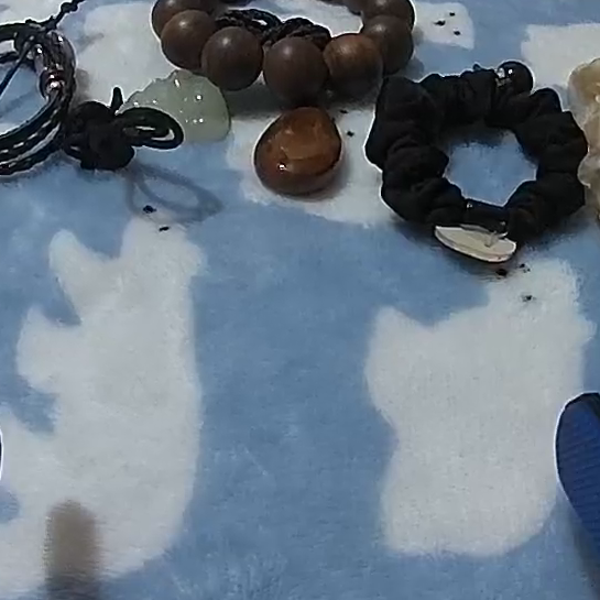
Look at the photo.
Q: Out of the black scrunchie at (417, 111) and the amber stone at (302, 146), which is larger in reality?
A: The black scrunchie
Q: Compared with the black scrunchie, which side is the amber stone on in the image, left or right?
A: Left
